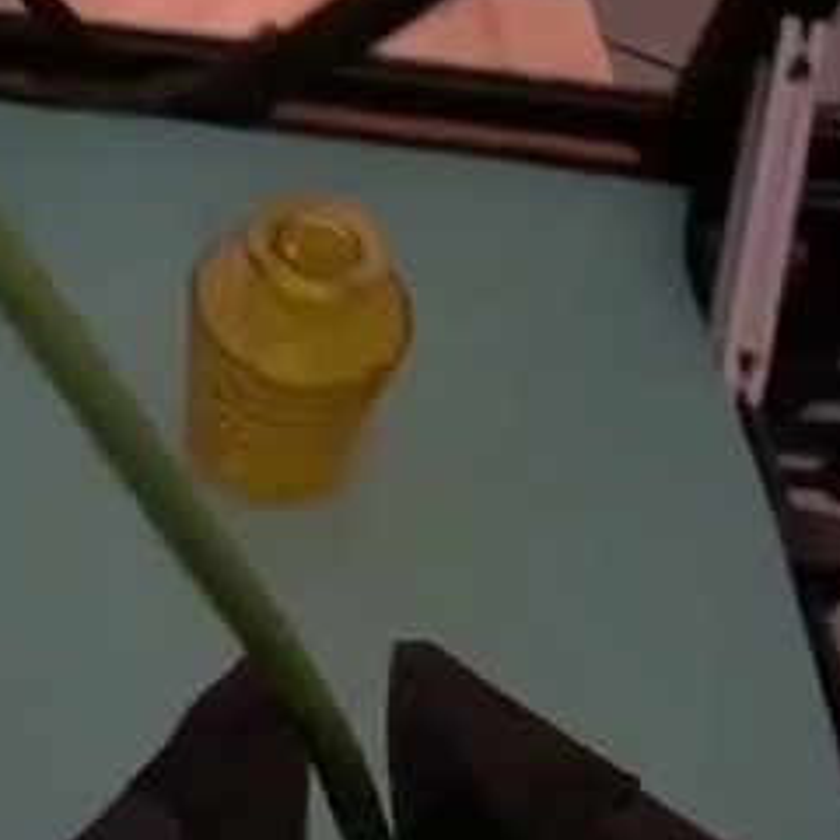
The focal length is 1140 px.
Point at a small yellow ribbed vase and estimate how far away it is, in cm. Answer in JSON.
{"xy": [295, 355], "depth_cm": 34.9}
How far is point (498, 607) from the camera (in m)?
0.394
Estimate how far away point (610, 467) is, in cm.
43.5
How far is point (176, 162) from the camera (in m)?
0.472
